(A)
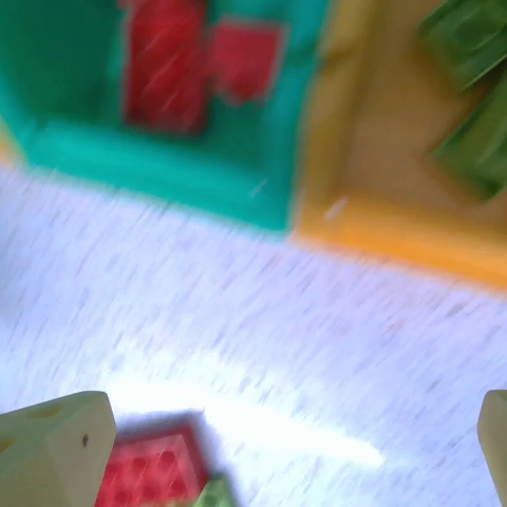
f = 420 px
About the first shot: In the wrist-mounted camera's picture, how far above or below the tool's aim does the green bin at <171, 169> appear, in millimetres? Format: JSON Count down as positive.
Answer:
{"down_mm": -32}
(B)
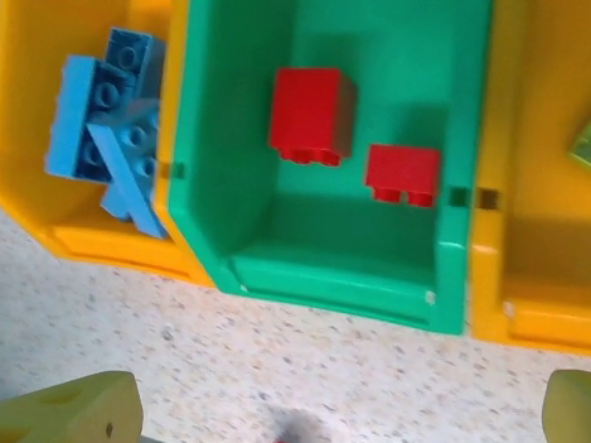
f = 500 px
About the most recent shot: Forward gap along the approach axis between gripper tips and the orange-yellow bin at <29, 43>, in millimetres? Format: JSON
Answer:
{"result_mm": 200}
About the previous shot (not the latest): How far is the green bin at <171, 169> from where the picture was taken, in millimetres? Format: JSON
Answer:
{"result_mm": 159}
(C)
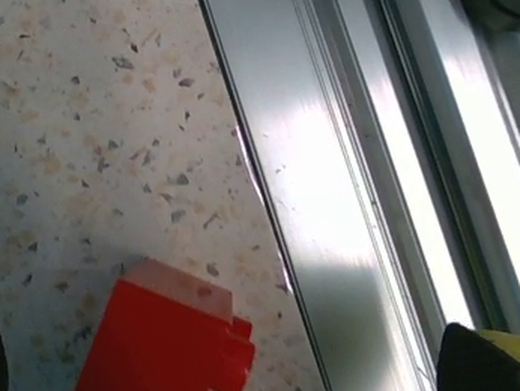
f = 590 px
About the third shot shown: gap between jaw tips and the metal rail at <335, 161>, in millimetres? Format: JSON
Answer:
{"result_mm": 51}
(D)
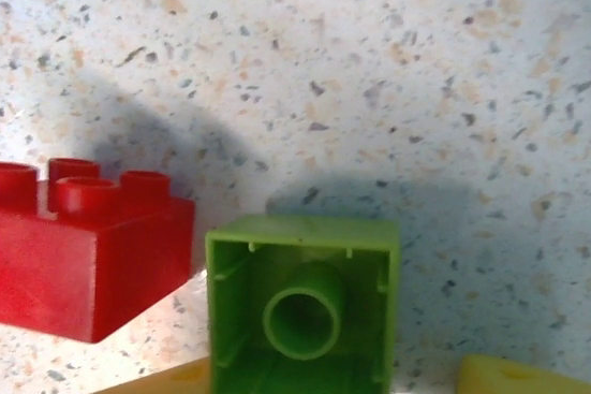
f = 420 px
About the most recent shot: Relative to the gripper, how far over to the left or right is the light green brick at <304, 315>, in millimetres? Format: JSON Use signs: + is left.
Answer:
{"left_mm": 10}
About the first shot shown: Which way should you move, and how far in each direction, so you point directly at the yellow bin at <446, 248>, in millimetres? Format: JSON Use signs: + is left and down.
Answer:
{"left_mm": -55, "down_mm": -9}
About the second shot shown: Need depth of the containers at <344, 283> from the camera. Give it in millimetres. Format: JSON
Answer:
{"result_mm": 212}
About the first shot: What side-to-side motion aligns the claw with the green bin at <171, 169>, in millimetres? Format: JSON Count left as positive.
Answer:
{"left_mm": 47}
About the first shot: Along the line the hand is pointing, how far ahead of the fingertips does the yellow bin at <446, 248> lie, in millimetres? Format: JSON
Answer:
{"result_mm": 68}
